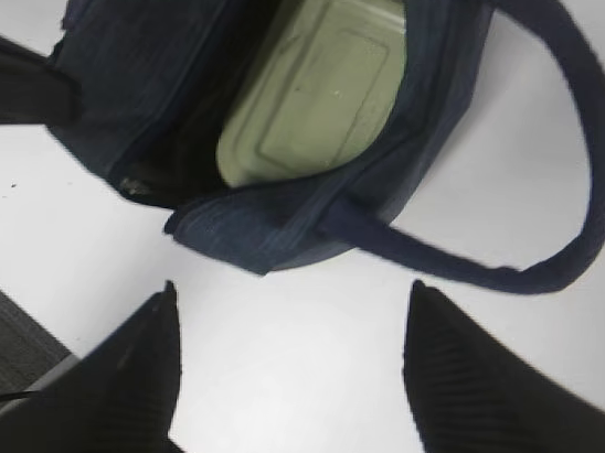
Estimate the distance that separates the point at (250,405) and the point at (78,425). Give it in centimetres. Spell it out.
thirty-four centimetres
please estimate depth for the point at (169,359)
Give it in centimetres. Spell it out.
eleven centimetres
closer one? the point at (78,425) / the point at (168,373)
the point at (78,425)
